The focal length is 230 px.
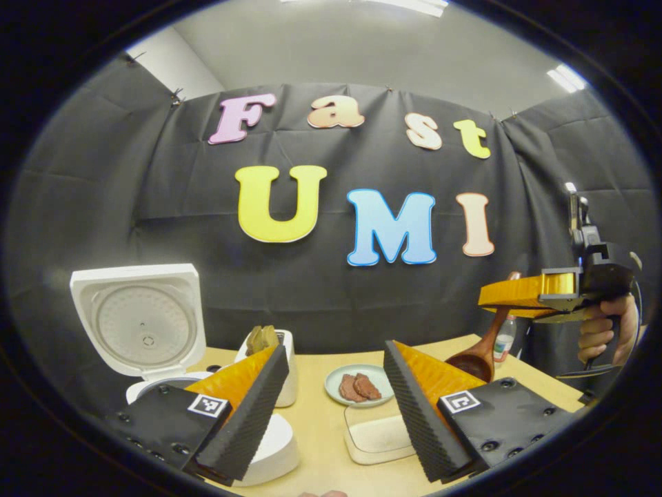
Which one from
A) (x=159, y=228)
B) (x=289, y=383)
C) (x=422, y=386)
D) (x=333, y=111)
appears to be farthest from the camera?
(x=333, y=111)

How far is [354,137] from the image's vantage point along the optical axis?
82.3cm

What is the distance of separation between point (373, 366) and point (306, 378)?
22.3 cm

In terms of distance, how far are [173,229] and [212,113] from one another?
68.1 centimetres

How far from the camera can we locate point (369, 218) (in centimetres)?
81.8

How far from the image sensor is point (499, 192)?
839 millimetres

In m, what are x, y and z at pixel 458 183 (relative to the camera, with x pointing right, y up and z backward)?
(0.577, 0.332, -0.835)

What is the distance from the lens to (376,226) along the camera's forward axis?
0.819 meters

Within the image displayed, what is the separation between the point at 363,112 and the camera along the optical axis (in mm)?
816

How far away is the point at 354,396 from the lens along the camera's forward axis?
18.42 inches

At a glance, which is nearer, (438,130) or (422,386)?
(422,386)

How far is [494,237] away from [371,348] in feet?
2.653

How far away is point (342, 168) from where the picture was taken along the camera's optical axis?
82.2cm

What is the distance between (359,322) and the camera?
0.819 m

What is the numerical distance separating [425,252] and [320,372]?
0.641 meters

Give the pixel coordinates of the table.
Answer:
(323, 427)

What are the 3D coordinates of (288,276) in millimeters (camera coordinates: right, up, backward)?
(-158, -118, -800)

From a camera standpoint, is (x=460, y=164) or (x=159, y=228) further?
(x=460, y=164)

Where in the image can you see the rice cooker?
[145, 330]
